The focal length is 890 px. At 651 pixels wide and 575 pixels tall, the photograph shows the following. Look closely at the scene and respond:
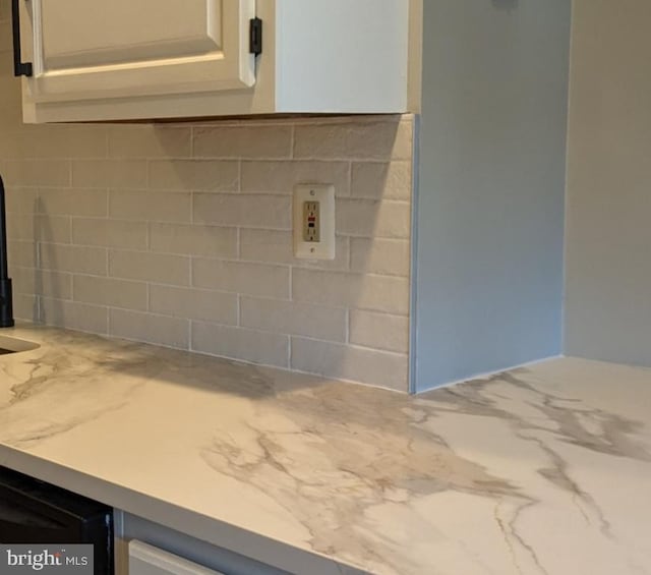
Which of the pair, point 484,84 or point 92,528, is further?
point 484,84

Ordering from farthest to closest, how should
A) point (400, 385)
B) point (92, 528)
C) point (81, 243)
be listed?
point (81, 243) > point (400, 385) > point (92, 528)

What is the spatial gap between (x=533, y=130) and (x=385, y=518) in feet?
2.95

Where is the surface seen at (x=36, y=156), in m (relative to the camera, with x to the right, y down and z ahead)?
(-0.67, -0.30, 2.05)

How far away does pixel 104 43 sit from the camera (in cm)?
135

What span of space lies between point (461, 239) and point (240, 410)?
456 mm

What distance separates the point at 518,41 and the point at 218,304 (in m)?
0.72

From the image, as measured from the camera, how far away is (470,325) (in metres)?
1.49

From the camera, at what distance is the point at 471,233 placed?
1469 millimetres

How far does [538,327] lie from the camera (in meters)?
1.62

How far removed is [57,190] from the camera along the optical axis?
201 centimetres

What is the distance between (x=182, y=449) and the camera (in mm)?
1126

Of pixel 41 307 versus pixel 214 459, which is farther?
pixel 41 307

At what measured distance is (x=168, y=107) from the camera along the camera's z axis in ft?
4.26

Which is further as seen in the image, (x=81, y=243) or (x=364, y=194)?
(x=81, y=243)

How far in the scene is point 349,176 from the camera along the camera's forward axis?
1.44 metres

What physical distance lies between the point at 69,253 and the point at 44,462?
0.97 meters

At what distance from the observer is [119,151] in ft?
6.07

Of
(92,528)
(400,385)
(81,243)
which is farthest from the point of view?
(81,243)

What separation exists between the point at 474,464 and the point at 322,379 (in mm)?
489

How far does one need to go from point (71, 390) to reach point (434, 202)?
0.66 meters

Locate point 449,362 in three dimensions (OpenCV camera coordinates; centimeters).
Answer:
(20, 12, 146)

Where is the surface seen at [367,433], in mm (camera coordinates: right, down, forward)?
(57, 196, 1192)
